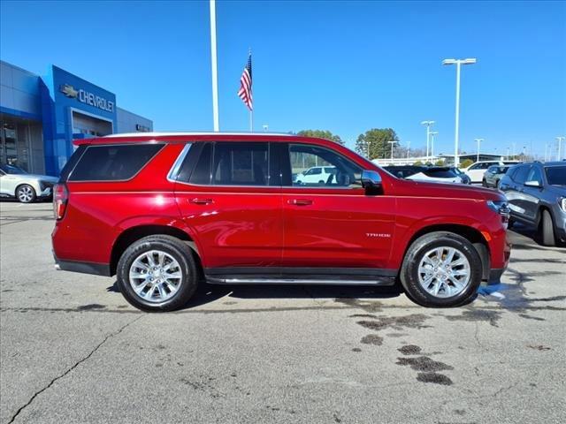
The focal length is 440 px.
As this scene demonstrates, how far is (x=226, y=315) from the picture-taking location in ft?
15.4

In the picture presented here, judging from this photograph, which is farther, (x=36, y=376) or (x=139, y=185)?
(x=139, y=185)

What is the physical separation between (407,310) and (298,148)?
2.17 metres

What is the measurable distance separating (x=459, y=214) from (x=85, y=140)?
4280 mm

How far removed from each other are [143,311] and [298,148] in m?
2.51

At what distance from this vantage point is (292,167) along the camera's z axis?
4.80 meters

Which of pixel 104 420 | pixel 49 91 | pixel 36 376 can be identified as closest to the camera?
pixel 104 420

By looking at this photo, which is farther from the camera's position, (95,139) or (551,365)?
(95,139)

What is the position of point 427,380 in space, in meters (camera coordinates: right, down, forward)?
(1.09, 1.28, 3.29)

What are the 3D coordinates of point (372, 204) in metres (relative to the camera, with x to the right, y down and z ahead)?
(0.96, -0.08, 4.65)

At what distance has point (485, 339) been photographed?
4020mm

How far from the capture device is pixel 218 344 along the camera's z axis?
396 centimetres

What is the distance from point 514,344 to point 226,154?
3.39 meters

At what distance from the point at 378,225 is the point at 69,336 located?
10.8ft

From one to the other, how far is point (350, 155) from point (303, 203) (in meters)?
0.80

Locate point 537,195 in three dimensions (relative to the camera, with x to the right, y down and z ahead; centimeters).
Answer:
(515, -33, 881)

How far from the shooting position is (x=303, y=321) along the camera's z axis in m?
4.51

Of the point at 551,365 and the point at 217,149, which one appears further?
the point at 217,149

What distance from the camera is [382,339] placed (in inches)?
159

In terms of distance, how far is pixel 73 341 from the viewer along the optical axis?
405 centimetres

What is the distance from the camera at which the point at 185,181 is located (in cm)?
475

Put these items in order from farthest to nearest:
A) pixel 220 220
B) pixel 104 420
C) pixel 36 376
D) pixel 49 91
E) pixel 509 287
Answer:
1. pixel 49 91
2. pixel 509 287
3. pixel 220 220
4. pixel 36 376
5. pixel 104 420

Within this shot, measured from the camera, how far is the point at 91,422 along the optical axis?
277 cm
